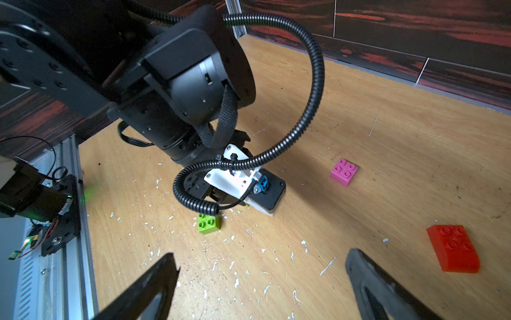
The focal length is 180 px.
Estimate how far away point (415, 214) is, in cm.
25.8
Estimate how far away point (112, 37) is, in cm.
12.6
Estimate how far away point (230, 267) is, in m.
0.28
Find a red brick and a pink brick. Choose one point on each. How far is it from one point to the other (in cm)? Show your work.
Red brick: pixel (453, 248), depth ≈ 21.1 cm
Pink brick: pixel (343, 171), depth ≈ 29.8 cm
Offset across the image ≈ 11.8 cm
Depth offset = 29.8 - 21.1 = 8.7 cm
Total distance = √(offset across the image² + depth offset²) = √(11.8² + 8.7²) = 14.7 cm
